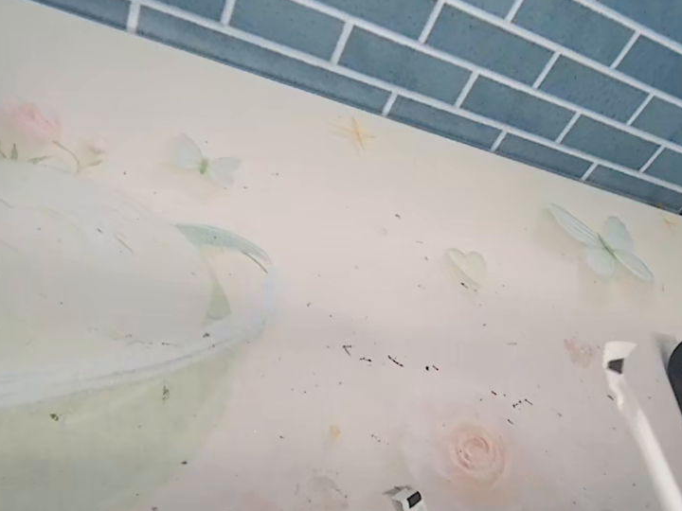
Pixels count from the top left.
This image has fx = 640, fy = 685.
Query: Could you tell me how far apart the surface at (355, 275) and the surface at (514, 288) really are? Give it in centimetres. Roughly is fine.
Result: About 14 centimetres.
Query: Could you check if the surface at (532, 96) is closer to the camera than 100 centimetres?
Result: Yes.
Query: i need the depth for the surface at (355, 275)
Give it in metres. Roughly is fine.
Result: About 0.41 metres.
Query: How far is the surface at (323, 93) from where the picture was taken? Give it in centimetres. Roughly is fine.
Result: About 57 centimetres.
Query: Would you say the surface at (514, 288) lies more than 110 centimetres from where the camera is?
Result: No.
